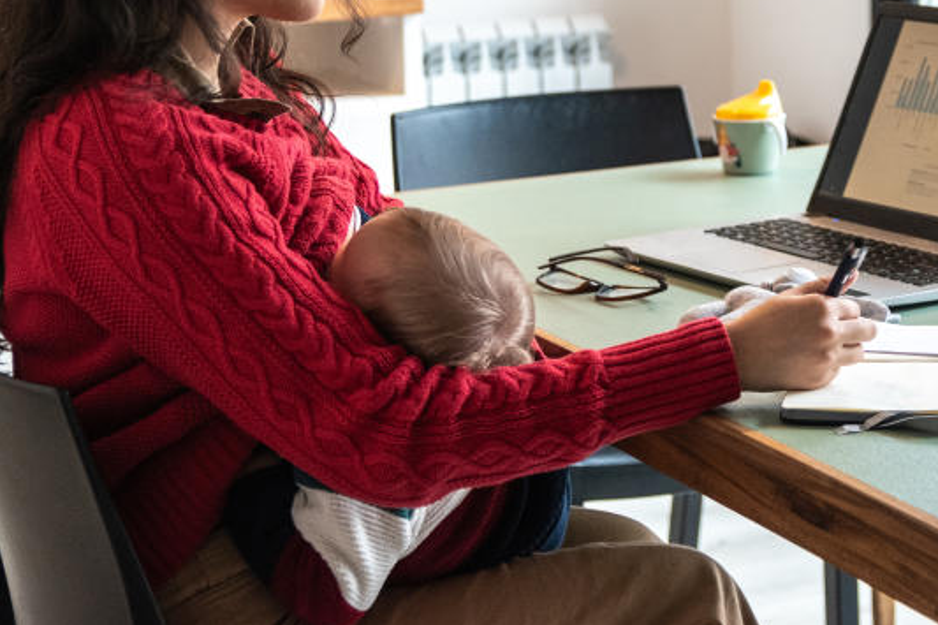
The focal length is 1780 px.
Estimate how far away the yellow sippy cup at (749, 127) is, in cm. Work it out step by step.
Edge pixels: (760, 80), (760, 175)
True size ≈ 11.3 cm
Size in the image = 175 - 80 = 95 px
Depth = focal length * true size / size in the image = 1780 * 11.3 / 95 = 211.7 cm
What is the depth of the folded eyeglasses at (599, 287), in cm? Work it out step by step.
Edge pixels: (539, 265), (668, 289)
True size ≈ 11.8 cm
Size in the image = sqrt((668 - 539)^2 + (289 - 265)^2) = 131 px
Depth = focal length * true size / size in the image = 1780 * 11.8 / 131 = 160.3 cm
